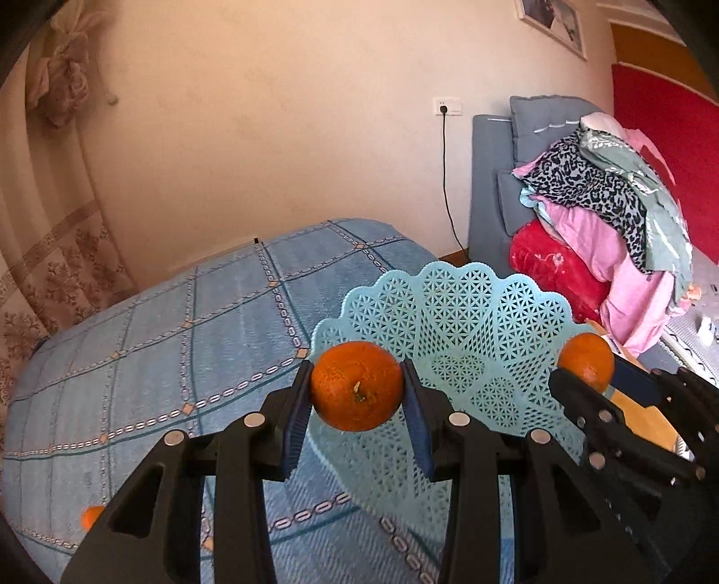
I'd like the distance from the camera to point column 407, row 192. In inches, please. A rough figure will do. 47 in
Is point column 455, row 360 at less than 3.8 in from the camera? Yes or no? no
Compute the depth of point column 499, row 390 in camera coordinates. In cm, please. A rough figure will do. 19 cm
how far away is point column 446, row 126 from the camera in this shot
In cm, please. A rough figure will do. 108 cm
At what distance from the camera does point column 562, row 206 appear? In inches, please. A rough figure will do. 36 in
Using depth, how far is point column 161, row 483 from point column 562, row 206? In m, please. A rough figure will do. 1.36 m
